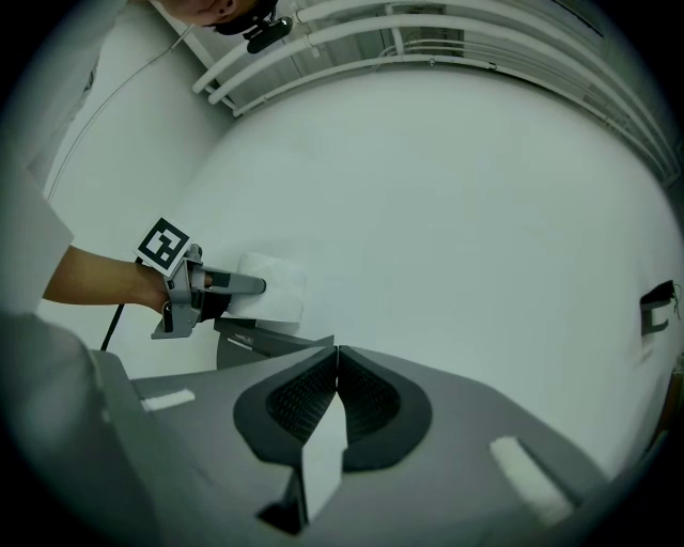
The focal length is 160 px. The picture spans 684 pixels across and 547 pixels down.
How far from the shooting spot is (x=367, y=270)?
0.964ft

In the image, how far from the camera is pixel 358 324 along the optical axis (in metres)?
0.273

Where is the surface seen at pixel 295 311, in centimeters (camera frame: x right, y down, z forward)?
(-8.6, 7.5, 28.5)

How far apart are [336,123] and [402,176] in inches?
16.14

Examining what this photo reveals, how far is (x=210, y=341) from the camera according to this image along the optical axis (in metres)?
0.361

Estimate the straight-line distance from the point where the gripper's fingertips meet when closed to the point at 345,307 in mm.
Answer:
182

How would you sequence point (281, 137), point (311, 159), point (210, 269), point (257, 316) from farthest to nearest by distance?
1. point (281, 137)
2. point (311, 159)
3. point (257, 316)
4. point (210, 269)

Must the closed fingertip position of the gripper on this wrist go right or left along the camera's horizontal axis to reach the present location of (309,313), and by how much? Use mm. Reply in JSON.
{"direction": "left", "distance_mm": 57}

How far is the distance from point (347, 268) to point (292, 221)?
0.641 feet

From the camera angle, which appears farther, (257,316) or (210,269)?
(257,316)

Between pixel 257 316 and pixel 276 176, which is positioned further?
pixel 276 176

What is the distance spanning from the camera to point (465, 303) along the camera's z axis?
0.226 m

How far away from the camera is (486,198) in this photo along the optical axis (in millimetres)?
249

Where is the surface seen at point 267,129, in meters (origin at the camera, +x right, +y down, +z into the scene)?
(-0.416, -0.788, 0.681)

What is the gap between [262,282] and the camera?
23.4cm

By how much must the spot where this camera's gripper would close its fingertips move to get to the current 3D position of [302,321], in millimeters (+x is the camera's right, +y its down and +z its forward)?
(-70, 45, 196)

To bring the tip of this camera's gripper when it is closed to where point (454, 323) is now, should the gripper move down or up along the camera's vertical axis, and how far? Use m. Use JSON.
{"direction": "down", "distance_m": 0.032}

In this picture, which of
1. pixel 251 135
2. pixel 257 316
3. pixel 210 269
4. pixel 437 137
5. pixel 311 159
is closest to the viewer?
pixel 210 269

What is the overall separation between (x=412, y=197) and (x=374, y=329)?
27.3 cm

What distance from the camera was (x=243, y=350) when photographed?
21.0 cm

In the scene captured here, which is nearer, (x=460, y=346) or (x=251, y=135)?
(x=460, y=346)

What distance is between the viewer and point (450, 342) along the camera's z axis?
0.719ft

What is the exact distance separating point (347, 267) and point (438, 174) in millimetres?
291

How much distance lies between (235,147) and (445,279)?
1241 mm

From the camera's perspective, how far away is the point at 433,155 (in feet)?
1.028

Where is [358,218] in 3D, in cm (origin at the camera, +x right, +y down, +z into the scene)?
(3.4, -11.0, 32.8)

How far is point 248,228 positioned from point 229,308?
285mm
